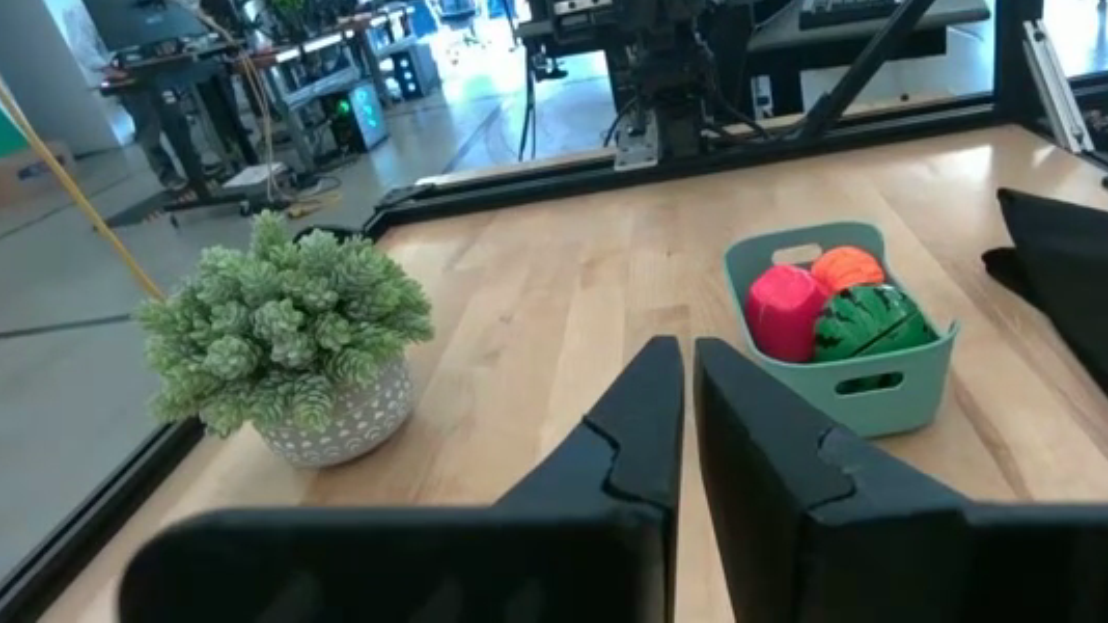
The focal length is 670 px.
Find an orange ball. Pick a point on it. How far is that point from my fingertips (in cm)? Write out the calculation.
Where the fingertips would meet: pixel (692, 372), depth ≈ 11.0 cm
Orange ball: pixel (847, 268), depth ≈ 41.6 cm
Forward = object depth - fingertip depth = 41.6 - 11.0 = 30.6 cm
Right of the fingertips ≈ 12.5 cm
Down from the fingertips ≈ -1.1 cm
Total distance = √(forward² + right² + down²) = √(30.6² + 12.5² + (-1.1)²) = 33.1 cm
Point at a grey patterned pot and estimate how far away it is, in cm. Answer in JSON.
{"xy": [372, 412], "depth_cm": 40.0}
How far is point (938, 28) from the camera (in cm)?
102.4
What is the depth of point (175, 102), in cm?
379.4
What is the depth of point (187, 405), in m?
0.357
